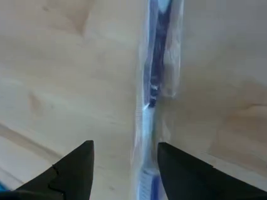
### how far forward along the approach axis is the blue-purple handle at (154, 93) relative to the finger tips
Estimated 0.018 m.

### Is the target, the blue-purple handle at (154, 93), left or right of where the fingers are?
Right, as far as I can tell.

